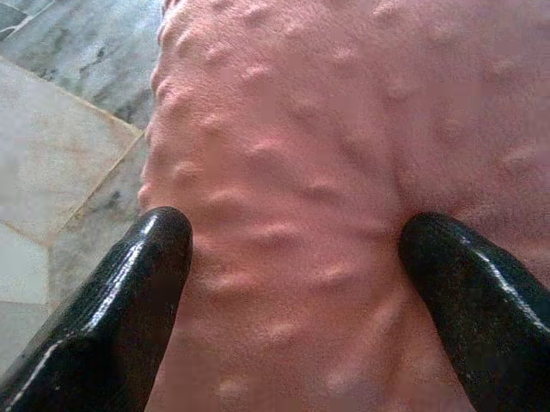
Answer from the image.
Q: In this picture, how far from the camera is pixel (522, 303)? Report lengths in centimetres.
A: 6.0 cm
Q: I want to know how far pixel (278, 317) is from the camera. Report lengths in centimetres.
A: 8.9 cm
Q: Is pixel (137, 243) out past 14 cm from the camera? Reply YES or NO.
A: NO
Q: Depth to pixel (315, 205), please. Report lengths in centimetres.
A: 9.8 cm
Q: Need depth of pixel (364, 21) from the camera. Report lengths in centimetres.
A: 10.1 cm
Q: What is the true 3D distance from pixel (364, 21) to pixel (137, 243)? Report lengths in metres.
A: 0.087 m
